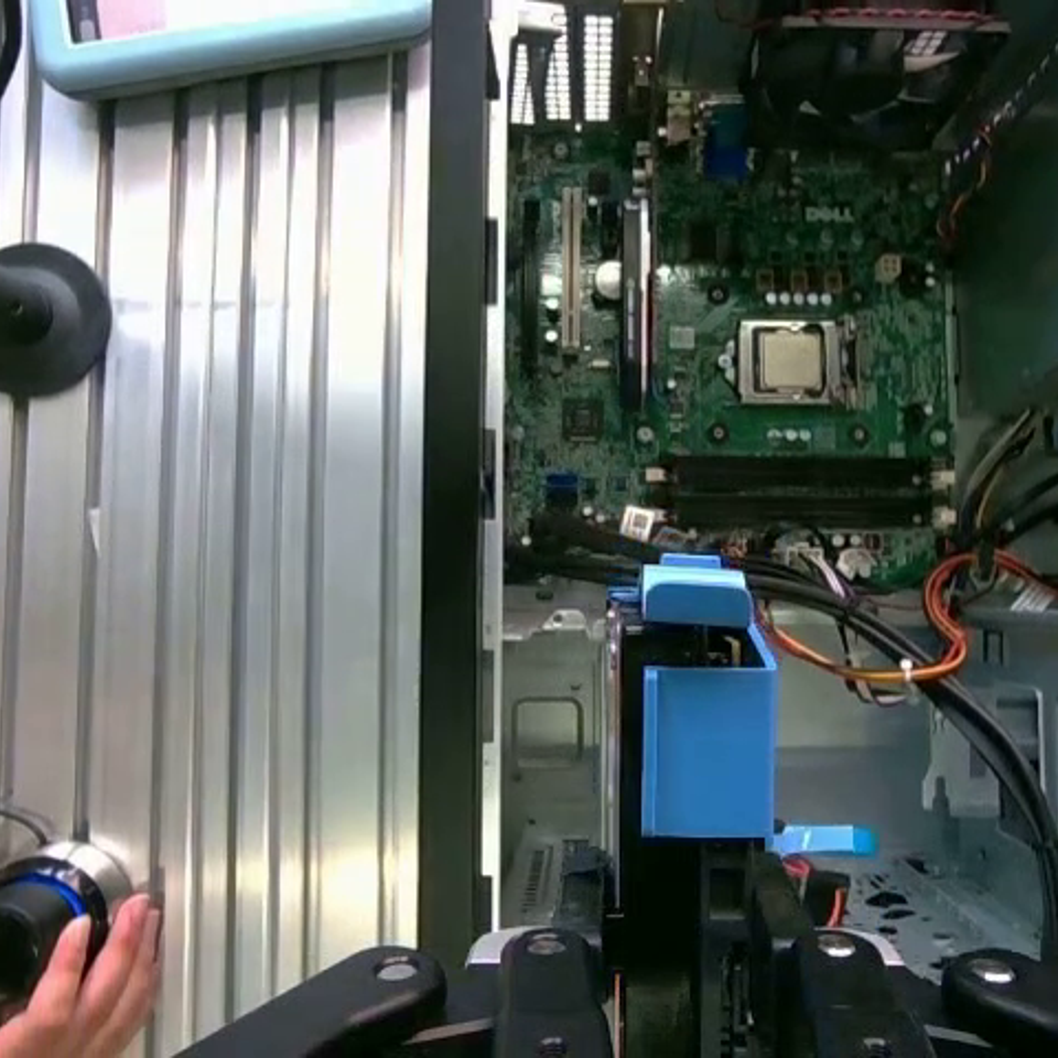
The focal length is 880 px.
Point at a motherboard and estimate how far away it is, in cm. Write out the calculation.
Position in the image: (728, 309)
Opposite edges: (724, 533), (737, 104)
Span in the image = sqrt((737 - 724)^2 + (533 - 104)^2) = 429 px
Physical span: about 21.7 cm
Distance from the camera = focal length * physical span / span in the image = 880 * 21.7 / 429 = 44.5 cm
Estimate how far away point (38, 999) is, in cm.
38.5
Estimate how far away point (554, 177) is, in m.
0.464
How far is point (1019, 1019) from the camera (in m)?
0.098
